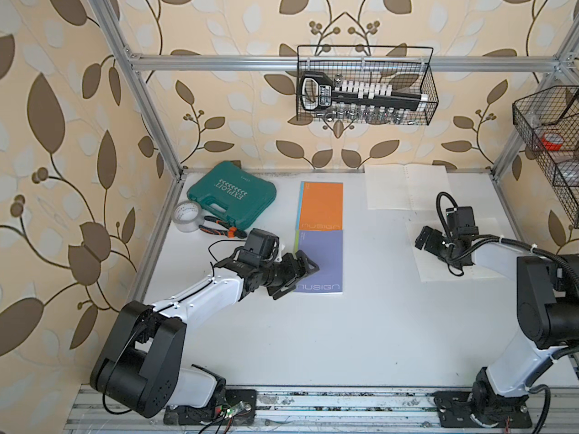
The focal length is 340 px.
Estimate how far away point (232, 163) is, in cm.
120.3
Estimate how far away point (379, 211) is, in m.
1.110
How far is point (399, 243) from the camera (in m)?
1.030
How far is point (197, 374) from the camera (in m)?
0.607
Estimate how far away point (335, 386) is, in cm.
78.7
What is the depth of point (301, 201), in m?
1.138
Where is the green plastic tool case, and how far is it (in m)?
(226, 192), 1.106 m
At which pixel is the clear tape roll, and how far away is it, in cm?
(188, 215), 110.3 cm
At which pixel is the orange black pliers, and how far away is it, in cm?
(230, 232), 105.1 cm
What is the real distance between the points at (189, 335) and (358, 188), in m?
0.806
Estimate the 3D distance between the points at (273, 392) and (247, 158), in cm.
76.9
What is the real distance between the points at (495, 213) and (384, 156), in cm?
41.5
